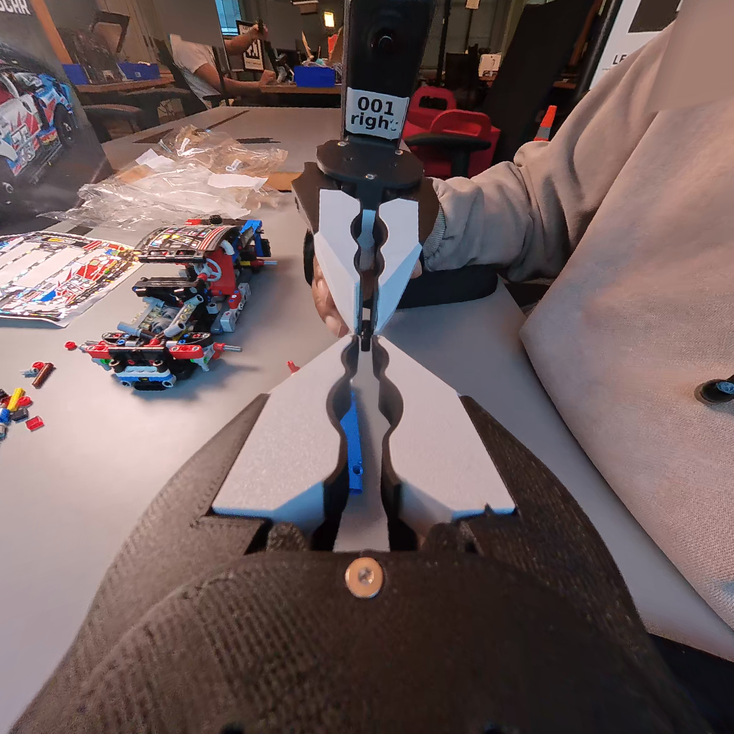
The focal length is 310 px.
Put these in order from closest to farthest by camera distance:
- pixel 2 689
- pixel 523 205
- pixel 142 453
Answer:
1. pixel 2 689
2. pixel 142 453
3. pixel 523 205

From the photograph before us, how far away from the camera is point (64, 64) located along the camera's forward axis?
6.758 feet

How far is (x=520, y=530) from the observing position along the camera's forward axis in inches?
2.40

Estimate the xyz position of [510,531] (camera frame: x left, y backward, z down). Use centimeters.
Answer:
(-2.8, -6.1, 3.2)

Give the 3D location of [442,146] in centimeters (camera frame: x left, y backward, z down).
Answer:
(-22.0, -89.9, -64.2)

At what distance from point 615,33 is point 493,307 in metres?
0.555

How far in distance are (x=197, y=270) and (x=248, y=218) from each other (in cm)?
27.6

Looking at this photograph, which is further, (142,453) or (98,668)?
(142,453)

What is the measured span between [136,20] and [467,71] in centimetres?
381.0

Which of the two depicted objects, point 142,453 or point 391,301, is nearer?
point 391,301

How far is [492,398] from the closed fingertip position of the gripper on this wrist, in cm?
14.3

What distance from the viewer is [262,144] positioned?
788 mm

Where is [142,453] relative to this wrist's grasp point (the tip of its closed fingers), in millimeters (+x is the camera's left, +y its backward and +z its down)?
(151, -55, 73)

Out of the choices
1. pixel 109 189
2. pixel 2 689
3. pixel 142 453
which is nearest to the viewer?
pixel 2 689

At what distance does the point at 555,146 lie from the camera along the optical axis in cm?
29.7

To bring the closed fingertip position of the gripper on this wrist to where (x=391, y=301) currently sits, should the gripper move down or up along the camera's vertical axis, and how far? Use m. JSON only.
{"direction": "up", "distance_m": 0.020}

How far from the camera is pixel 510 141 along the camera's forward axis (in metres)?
0.954

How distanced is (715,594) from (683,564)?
0.045 ft

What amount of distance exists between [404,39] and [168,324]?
24.9 cm

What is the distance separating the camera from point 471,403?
94 mm

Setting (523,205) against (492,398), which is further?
(523,205)

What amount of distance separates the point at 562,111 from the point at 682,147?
12.118ft

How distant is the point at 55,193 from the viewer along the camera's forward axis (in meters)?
0.479

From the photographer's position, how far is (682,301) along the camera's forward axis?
0.575ft

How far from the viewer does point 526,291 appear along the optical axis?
0.373 metres

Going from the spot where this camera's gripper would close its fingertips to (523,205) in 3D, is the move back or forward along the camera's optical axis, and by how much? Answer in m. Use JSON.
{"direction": "forward", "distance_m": 0.166}

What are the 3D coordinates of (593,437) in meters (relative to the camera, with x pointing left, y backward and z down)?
(-0.148, -0.201, 0.046)
